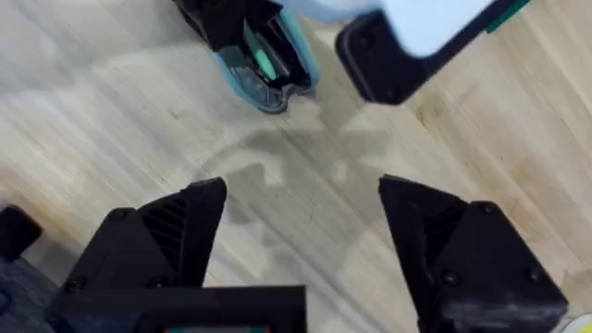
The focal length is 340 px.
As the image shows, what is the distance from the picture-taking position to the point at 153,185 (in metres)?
0.394

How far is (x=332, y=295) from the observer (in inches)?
17.21

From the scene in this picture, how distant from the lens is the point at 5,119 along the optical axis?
366 mm

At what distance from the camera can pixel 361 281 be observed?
17.29 inches

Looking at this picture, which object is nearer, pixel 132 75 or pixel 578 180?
pixel 132 75

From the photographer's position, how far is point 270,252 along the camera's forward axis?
1.379 ft

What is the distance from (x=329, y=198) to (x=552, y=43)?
1.134ft

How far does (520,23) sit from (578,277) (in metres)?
0.361

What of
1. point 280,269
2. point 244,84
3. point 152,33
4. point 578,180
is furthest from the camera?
point 578,180

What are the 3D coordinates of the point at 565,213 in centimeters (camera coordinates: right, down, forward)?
(36.4, 7.0, 46.2)

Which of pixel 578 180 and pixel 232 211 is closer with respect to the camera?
pixel 232 211

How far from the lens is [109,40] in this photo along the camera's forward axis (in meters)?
0.369

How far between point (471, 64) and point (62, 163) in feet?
1.628

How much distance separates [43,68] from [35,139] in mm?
77

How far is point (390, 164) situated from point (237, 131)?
193 millimetres

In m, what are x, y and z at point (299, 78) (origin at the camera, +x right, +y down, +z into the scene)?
(-0.001, -0.087, 0.353)

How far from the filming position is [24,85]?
1.195ft

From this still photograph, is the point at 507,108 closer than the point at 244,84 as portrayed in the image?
No

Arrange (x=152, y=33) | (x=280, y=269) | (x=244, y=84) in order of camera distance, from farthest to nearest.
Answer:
(x=280, y=269) → (x=152, y=33) → (x=244, y=84)

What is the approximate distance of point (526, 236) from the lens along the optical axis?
461mm

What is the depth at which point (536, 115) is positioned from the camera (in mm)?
439

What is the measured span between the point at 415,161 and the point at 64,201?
41.9 centimetres

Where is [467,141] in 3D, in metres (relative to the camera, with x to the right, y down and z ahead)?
(0.214, -0.025, 0.432)
